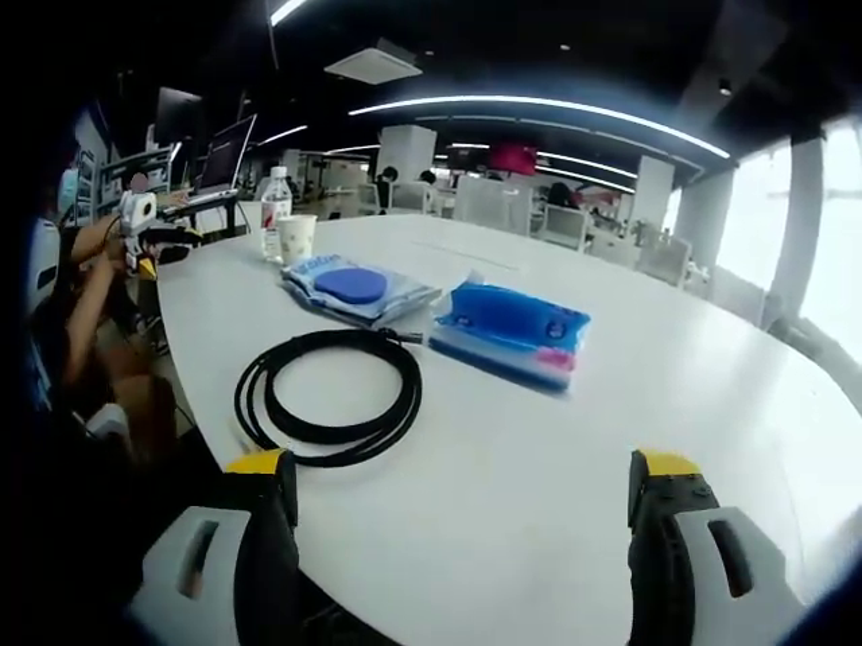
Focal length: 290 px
I'm about to grab the blue pouch near (513, 335). How wide is it?
2.9 inches
From the image, estimate how long the blue pouch near (513, 335) really is.
4.9 inches
Calculate the distance from the blue pouch near (513, 335) to the bottle near (276, 202).
18.2 inches
Range to the white paper cup?
15.3 inches
